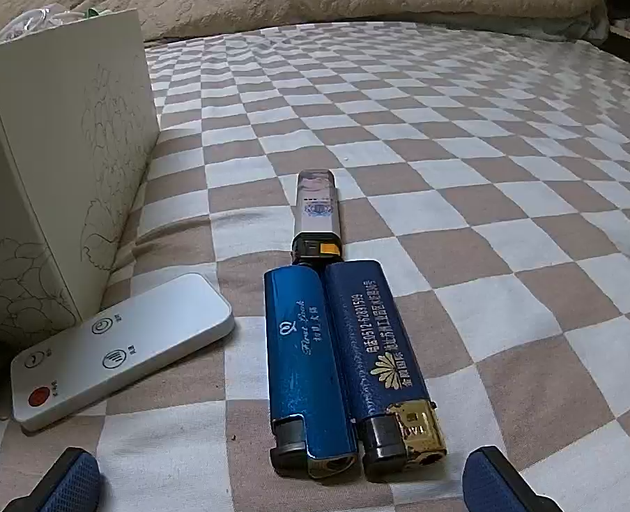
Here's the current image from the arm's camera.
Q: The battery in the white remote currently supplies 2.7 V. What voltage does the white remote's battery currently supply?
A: 2.7 V
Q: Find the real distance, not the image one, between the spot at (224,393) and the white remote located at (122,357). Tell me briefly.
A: Around 3.8 cm, point to point.
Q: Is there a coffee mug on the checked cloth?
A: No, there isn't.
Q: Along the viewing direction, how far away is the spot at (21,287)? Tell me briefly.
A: 12.8 cm from the camera.
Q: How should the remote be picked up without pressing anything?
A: Grip it by its side edges and keep off the buttons on its face.
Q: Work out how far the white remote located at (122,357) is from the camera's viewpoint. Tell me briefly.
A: It's about 12.7 cm away.
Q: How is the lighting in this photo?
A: Fairly dim, but objects are clear.
